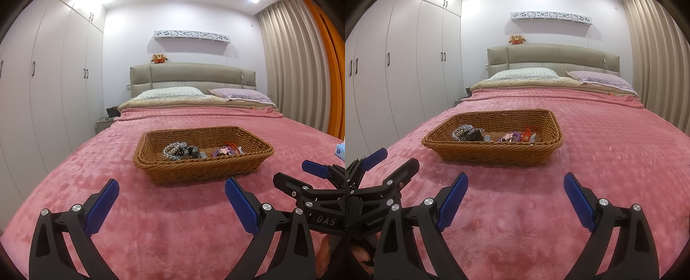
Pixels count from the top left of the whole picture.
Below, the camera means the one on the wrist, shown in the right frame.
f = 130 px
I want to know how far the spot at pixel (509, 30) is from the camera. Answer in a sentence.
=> I'd estimate 144.1 centimetres.
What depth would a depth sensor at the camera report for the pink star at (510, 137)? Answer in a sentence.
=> It's roughly 26.7 centimetres from the lens.
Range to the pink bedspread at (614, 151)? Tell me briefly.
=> Maybe 25.9 centimetres.
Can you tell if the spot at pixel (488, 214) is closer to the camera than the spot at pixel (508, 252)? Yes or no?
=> No.
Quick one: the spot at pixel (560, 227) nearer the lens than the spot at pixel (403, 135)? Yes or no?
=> Yes.
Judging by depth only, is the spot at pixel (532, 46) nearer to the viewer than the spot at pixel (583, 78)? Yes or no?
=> No.
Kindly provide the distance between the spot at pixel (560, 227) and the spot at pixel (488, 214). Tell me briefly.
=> approx 9.4 centimetres
